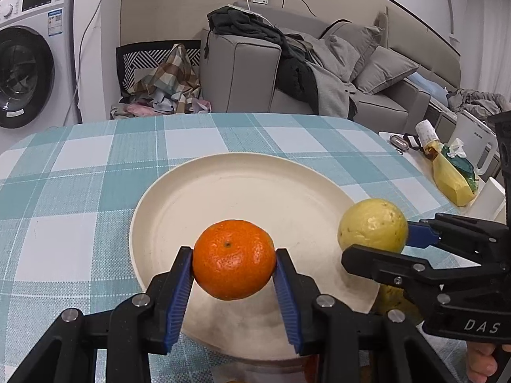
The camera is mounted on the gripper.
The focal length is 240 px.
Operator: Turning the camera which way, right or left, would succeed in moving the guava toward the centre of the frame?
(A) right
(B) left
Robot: A
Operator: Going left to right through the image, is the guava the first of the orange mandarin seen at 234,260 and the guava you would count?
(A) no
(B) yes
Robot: A
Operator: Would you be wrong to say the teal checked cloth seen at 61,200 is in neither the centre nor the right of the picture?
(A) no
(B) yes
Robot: A
